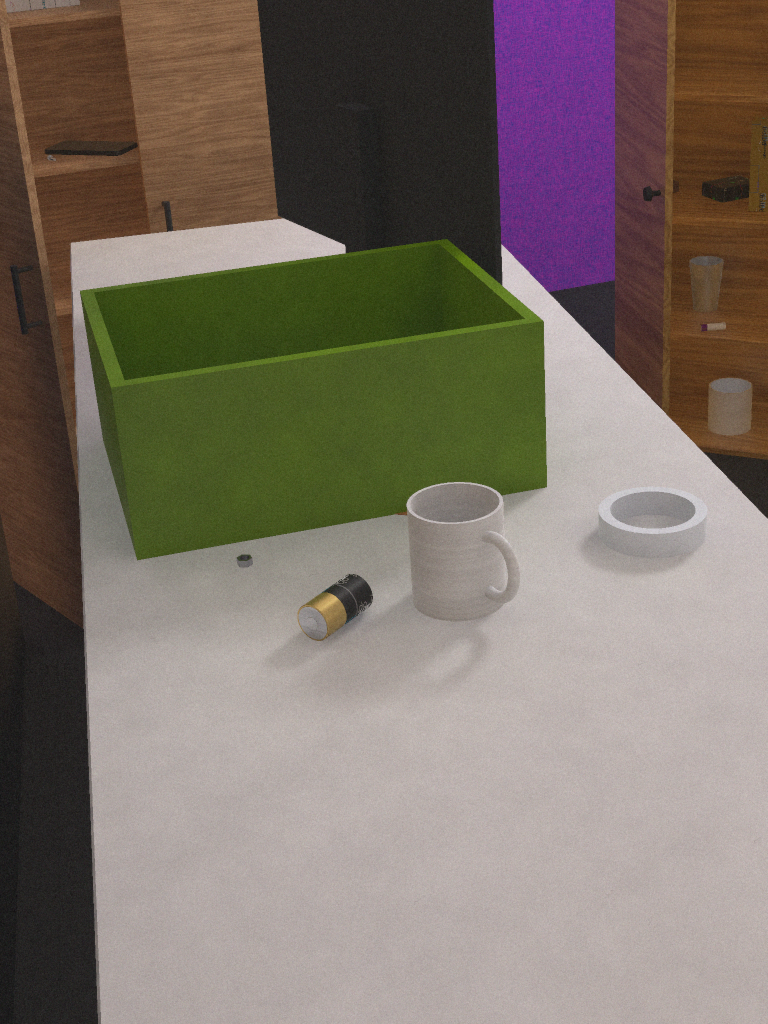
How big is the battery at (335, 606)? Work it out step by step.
Actual size ≈ 6.8 cm
Opposite edges: (302, 630), (367, 584)
Apparent size = √((367 - 302)² + (630 - 584)²) = 80 px
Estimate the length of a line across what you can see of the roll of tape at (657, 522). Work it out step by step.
Actual size ≈ 9.4 cm
Opposite edges: (598, 522), (706, 522)
Apparent size = 706 - 598 = 108 px
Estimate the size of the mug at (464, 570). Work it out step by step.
Actual size ≈ 11.9 cm
Opposite edges: (459, 482), (468, 620)
Apparent size = √((468 - 459)² + (620 - 482)²) = 138 px
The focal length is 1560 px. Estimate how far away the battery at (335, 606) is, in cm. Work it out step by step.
Depth = focal length × actual size / apparent size = 1560 × 6.8 / 80 = 132.6 cm
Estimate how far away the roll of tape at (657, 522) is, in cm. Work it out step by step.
Depth = focal length × actual size / apparent size = 1560 × 9.4 / 108 = 135.8 cm
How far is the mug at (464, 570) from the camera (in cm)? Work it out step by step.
Depth = focal length × actual size / apparent size = 1560 × 11.9 / 138 = 134.5 cm
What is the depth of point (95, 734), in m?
1.172
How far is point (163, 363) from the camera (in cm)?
165.8
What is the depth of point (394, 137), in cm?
179.9
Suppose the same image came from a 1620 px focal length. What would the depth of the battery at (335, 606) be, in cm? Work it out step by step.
Depth = focal length × actual size / apparent size = 1620 × 6.8 / 80 = 137.7 cm
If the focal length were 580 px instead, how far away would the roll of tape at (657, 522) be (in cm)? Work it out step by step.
Depth = focal length × actual size / apparent size = 580 × 9.4 / 108 = 50.5 cm
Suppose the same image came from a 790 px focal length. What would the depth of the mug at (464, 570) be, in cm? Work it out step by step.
Depth = focal length × actual size / apparent size = 790 × 11.9 / 138 = 68.1 cm
